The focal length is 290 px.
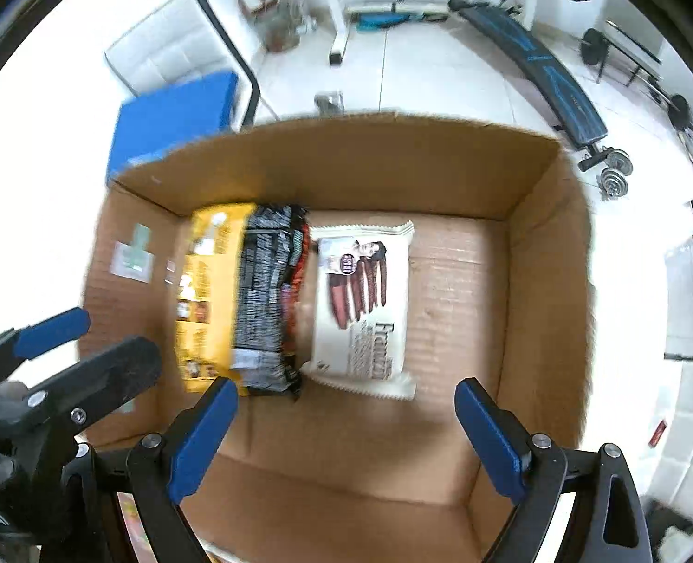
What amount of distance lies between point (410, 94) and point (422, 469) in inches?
53.16

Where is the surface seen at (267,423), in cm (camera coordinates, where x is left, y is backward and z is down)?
(8.0, -25.6, 14.2)

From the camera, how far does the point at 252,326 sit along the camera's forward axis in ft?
0.771

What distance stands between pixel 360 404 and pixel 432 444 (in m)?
0.079

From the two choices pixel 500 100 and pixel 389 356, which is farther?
pixel 500 100

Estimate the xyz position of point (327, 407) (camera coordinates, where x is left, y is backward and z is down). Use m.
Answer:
(0.017, -0.244, 0.115)

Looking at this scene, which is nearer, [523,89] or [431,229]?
[431,229]

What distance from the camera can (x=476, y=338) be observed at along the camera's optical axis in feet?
0.750

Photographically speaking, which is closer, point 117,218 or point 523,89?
point 117,218

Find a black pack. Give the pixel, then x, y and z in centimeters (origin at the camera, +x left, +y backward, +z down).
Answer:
[266,301], at (6.8, -23.7, 1.7)

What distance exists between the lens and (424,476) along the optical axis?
22.0 centimetres

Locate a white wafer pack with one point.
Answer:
(361, 306)

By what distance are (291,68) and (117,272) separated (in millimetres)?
1561

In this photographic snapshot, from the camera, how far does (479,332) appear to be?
0.751 feet

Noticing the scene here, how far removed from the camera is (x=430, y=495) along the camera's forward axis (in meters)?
0.215

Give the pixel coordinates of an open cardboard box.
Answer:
(547, 287)

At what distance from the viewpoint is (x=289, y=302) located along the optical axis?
0.243 meters

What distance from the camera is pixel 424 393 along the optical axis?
0.229m

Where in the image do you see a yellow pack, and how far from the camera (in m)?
(206, 292), 0.240 m

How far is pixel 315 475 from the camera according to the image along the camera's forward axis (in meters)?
0.240
